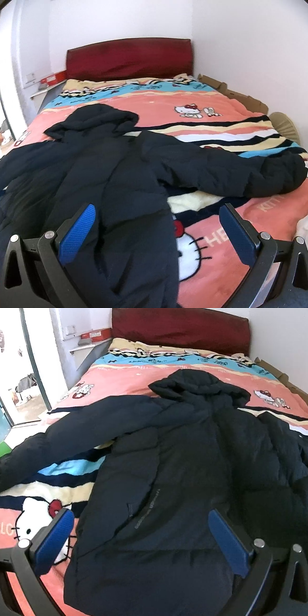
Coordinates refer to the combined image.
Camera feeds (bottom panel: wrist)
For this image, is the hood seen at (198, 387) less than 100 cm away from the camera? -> Yep
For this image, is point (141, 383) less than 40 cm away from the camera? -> Nope
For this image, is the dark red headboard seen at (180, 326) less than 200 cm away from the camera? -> Yep
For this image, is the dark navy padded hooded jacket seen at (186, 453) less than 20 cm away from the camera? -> Nope
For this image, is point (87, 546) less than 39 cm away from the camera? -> Yep
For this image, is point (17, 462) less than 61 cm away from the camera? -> Yep
